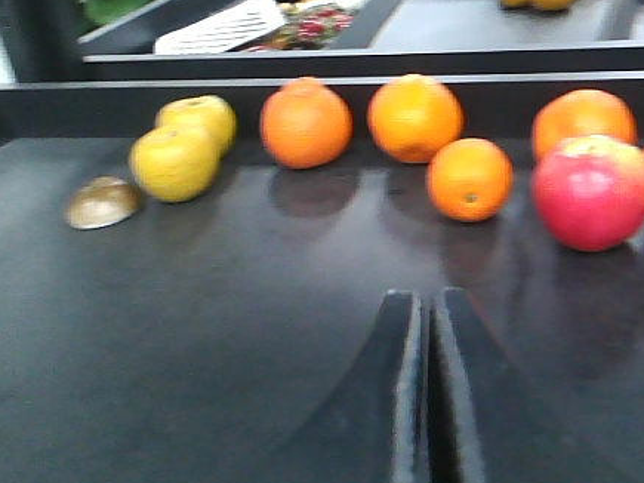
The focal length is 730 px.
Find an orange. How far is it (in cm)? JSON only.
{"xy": [470, 174], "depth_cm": 63.1}
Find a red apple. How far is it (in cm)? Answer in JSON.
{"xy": [591, 185], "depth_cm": 56.6}
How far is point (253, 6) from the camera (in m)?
1.283
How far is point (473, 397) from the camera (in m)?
0.084
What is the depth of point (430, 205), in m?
0.705
